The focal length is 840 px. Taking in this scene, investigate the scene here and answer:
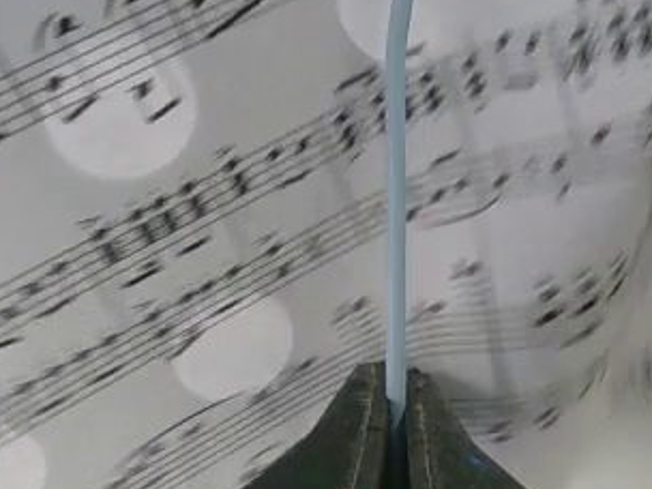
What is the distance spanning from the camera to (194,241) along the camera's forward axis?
0.410ft

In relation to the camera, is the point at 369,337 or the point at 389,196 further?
the point at 369,337

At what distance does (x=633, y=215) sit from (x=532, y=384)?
4.2cm

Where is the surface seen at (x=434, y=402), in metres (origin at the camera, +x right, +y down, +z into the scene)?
(0.016, 0.023, 0.120)

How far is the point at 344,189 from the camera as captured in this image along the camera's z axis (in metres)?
0.128

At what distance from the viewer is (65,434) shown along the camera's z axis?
0.136 meters

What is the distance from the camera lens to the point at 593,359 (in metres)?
0.162

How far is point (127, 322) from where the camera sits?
0.129 m

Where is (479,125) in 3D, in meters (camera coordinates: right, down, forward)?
(0.023, -0.018, 0.125)

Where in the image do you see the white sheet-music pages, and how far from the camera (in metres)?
(125, 131), 0.115 metres

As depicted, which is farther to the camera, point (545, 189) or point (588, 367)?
point (588, 367)

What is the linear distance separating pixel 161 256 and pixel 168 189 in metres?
0.011

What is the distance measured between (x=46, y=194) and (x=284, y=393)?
0.183 feet

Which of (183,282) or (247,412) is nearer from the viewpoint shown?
(183,282)

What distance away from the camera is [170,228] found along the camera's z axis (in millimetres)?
123

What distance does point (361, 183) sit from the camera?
0.419ft

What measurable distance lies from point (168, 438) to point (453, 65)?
0.077 metres

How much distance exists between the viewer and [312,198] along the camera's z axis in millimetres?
127
